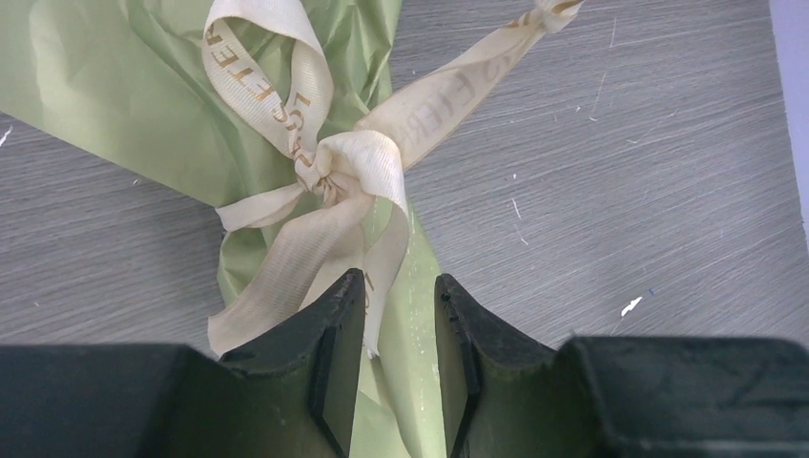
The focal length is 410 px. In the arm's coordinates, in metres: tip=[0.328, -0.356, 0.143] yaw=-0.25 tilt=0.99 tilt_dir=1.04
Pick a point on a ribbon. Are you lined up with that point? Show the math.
Ribbon: pixel (352, 166)
Spot straight below the gripper: (386, 279)
Offset right in the picture ≈ -0.020 m
Offset up in the picture ≈ 0.038 m
Picture right, in the arm's axes = (cos(yaw), sin(yaw)) = (cos(-0.25), sin(-0.25)) = (0.969, -0.247)
Picture up, in the arm's axes = (-sin(yaw), cos(yaw)) = (0.247, 0.969)
Move = offset right * picture right + offset up * picture up = -0.020 * (0.969, -0.247) + 0.038 * (0.247, 0.969) = (-0.010, 0.042) m
New position = tip + move = (0.328, -0.356) + (-0.010, 0.042) = (0.318, -0.314) m
Distance to move = sqrt((-0.010)^2 + 0.042^2) = 0.043 m
Lined up (within 0.02 m)? 0.043 >= 0.02, so no
